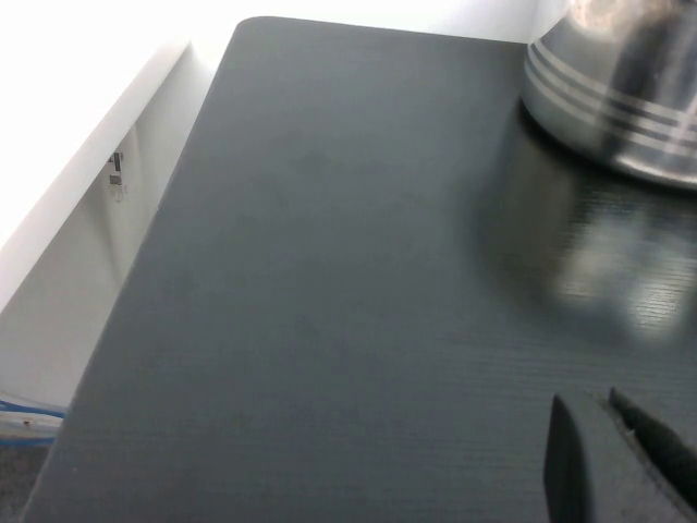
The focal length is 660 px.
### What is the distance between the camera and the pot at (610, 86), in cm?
About 41.6 cm.

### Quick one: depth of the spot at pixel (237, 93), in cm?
About 44.7 cm.

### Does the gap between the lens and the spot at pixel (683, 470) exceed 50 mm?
Yes.

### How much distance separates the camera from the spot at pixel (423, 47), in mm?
About 559 mm.

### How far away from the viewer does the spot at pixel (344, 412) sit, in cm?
About 26.0 cm.

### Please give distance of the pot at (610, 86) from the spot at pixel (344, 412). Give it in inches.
About 11.2 in.

